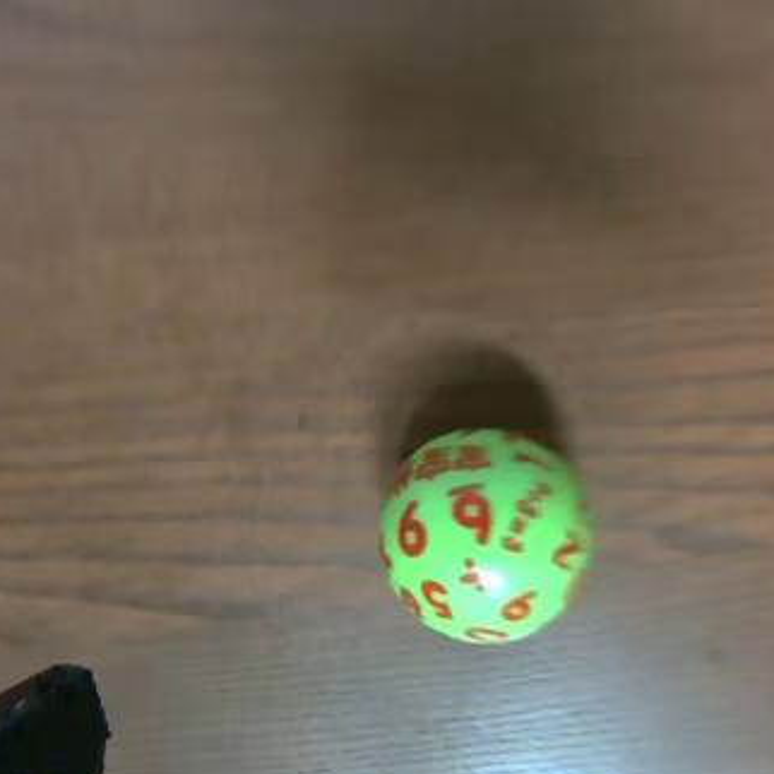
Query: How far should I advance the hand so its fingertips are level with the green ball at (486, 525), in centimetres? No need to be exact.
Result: 11 cm.
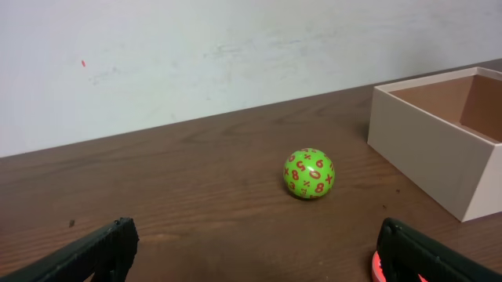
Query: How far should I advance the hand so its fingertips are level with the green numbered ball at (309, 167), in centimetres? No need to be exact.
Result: 19 cm.
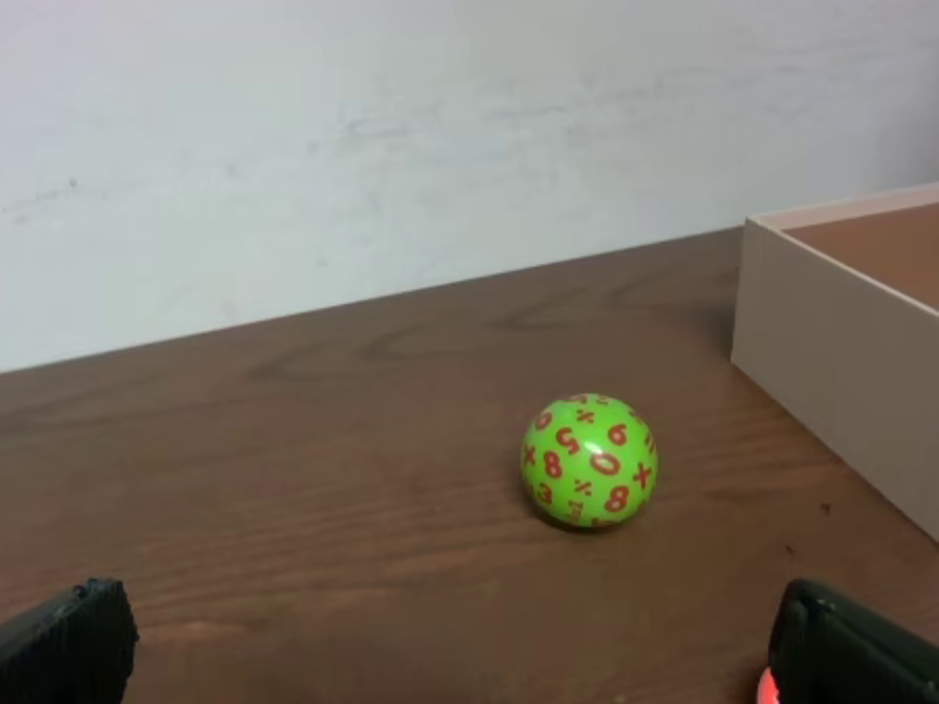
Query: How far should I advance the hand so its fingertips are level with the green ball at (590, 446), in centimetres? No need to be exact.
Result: 19 cm.
